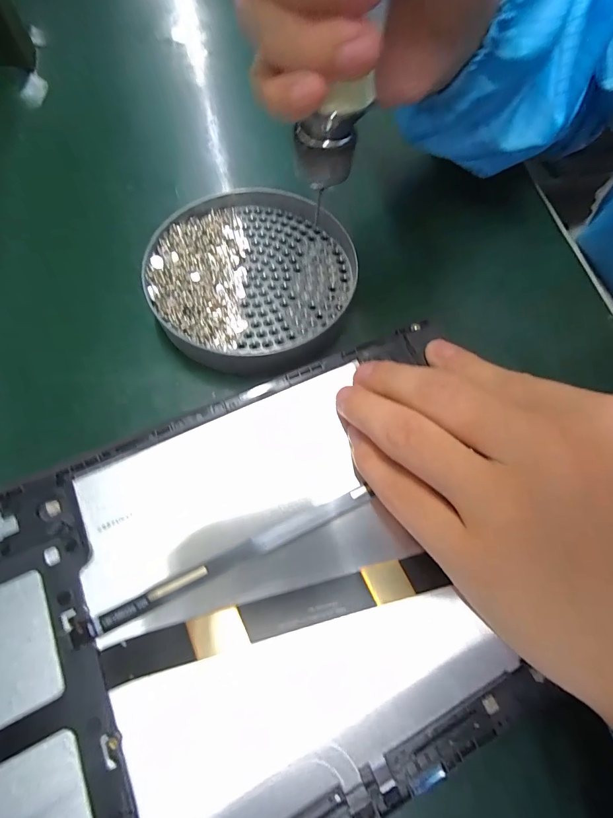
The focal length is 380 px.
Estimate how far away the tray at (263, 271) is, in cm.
21.7
